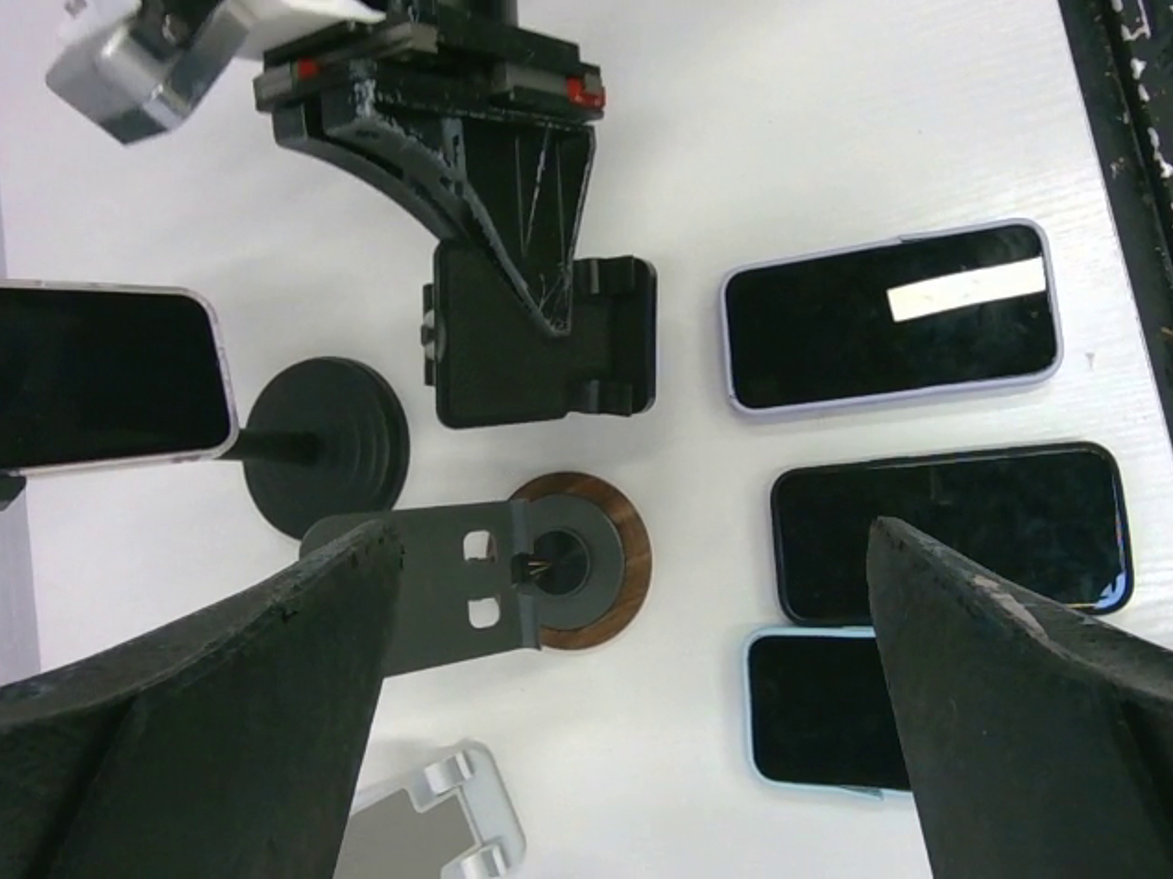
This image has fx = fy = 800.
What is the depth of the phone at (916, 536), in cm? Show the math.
Real span ≈ 15.1 cm
Endpoints: (774, 544), (1128, 525)
Span in the image = √((1128 - 774)² + (544 - 525)²) = 355 px
Depth = focal length · real span / span in the image = 800 · 15.1 / 355 = 34.0 cm
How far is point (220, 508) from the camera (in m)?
0.507
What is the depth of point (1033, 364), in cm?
35.2
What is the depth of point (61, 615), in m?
0.546
